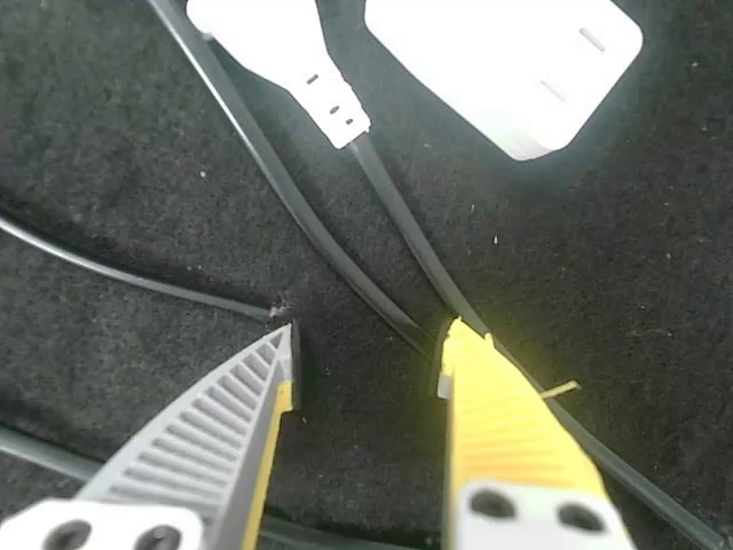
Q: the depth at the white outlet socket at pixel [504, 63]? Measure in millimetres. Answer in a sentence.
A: Relative to the camera, the white outlet socket at pixel [504, 63] sits at a depth of 95 millimetres.
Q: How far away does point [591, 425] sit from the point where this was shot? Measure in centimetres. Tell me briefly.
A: Point [591, 425] has a depth from the camera of 13.2 centimetres.
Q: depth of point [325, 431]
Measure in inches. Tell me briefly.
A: The range from the camera to point [325, 431] is 4.9 inches.
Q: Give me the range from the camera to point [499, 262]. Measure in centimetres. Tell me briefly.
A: The depth of point [499, 262] is 12.2 centimetres.
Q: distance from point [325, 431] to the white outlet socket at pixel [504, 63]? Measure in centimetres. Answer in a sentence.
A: The distance of point [325, 431] from the white outlet socket at pixel [504, 63] is about 8.8 centimetres.
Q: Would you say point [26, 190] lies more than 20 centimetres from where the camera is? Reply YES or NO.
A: NO
